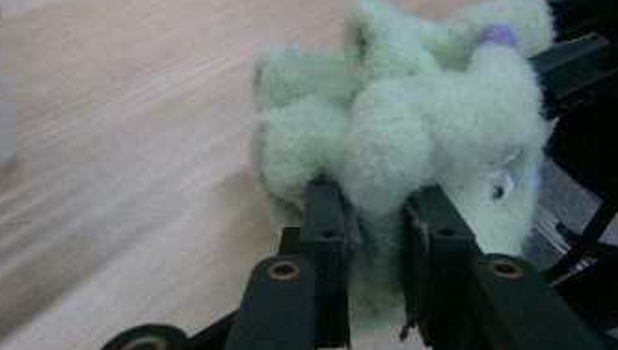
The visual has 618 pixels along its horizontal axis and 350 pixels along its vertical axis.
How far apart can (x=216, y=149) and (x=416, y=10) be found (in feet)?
0.56

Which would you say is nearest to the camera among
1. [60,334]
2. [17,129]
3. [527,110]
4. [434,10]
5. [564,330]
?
[564,330]

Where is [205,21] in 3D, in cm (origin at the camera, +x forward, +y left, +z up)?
(18.2, 4.5, 6.8)

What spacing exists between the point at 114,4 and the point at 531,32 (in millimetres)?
156

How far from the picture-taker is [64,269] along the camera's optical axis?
0.12m

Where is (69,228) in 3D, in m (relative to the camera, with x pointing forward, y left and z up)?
(0.123, 0.070, -0.016)

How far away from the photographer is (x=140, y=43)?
163mm

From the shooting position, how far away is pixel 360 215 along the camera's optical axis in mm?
89

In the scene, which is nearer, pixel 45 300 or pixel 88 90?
pixel 45 300

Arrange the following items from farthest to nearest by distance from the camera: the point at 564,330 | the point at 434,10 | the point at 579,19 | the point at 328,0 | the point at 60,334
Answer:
the point at 434,10
the point at 328,0
the point at 579,19
the point at 60,334
the point at 564,330

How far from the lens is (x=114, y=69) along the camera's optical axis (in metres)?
0.15

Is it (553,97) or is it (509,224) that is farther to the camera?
(553,97)

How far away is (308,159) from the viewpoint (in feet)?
0.31

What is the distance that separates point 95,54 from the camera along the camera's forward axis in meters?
0.15

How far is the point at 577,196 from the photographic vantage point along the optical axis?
129.3 cm

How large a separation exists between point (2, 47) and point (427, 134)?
14.4cm

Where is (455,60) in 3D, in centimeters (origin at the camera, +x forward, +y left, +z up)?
(11.4, -4.2, 3.3)

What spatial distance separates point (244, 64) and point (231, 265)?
0.09 m

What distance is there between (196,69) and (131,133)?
40mm

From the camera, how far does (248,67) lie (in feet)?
0.58

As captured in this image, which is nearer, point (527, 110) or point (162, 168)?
point (527, 110)

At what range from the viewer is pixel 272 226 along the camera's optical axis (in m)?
0.14

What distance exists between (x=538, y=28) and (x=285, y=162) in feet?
0.32
